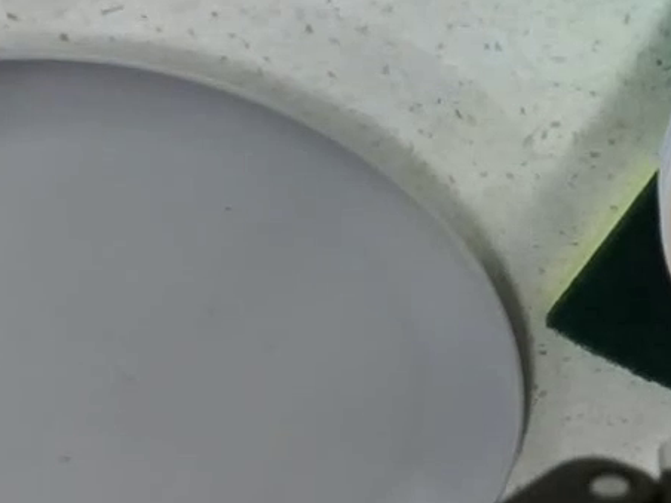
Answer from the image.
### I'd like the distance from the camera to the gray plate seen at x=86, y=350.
Its depth is about 15.7 inches.

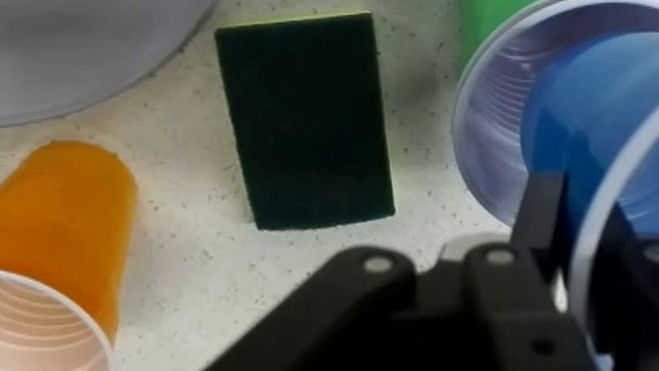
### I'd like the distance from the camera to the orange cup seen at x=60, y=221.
Its depth is about 14.0 inches.

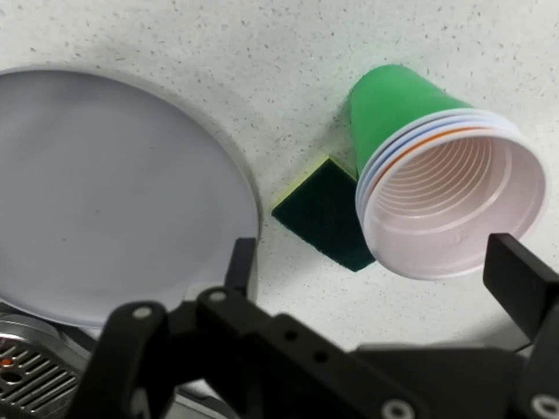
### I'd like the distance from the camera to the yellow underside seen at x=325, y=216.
Its depth is about 14.3 inches.

